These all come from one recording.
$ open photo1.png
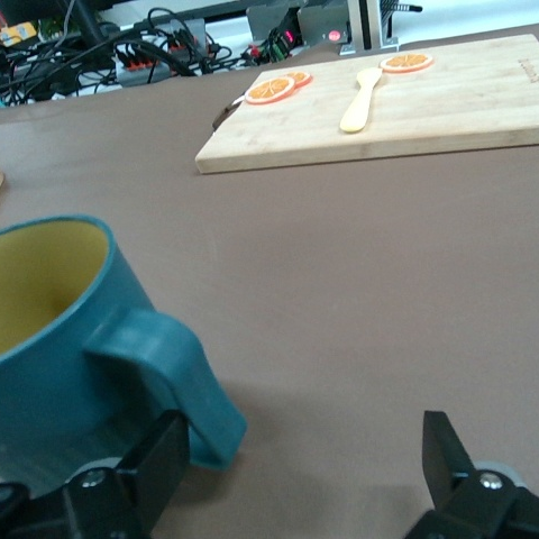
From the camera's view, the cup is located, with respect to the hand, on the left.
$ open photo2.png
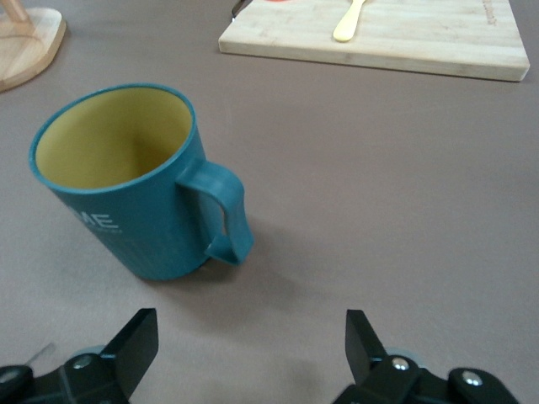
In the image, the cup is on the left.
